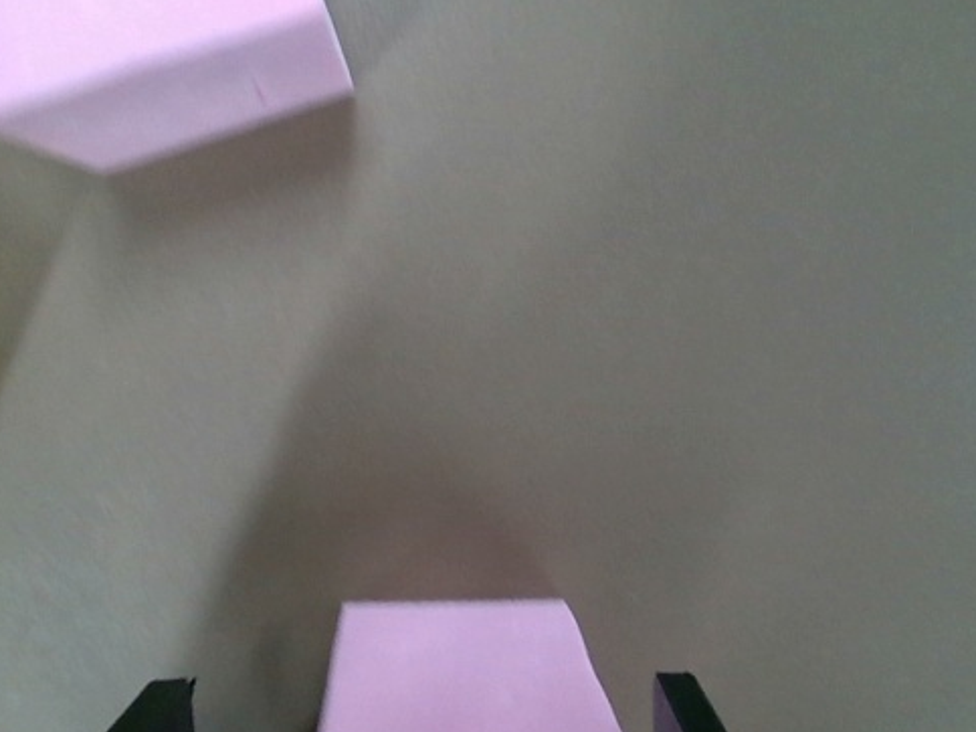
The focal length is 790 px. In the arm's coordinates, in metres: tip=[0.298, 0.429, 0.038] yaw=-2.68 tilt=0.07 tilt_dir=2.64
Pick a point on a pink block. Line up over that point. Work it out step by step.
Pink block: at (469, 724)
Going straight down, the gripper lands at: (424, 688)
Error right in the image: about 0.009 m
Error up in the image: about 0.002 m
Image right, in the arm's axes = (cos(yaw), sin(yaw)) = (cos(-2.68), sin(-2.68)) = (-0.895, -0.445)
Image up, in the arm's axes = (-sin(yaw), cos(yaw)) = (0.445, -0.895)
Move = error right * image right + error up * image up = 0.009 * (-0.895, -0.445) + 0.002 * (0.445, -0.895) = (-0.007, -0.006) m
Goal = tip + move = (0.298, 0.429) + (-0.007, -0.006) = (0.291, 0.423) m
Length of the move = sqrt((-0.007)^2 + (-0.006)^2) = 0.009 m
Lined up before the move (within 0.02 m)? 0.009 < 0.02, so yes
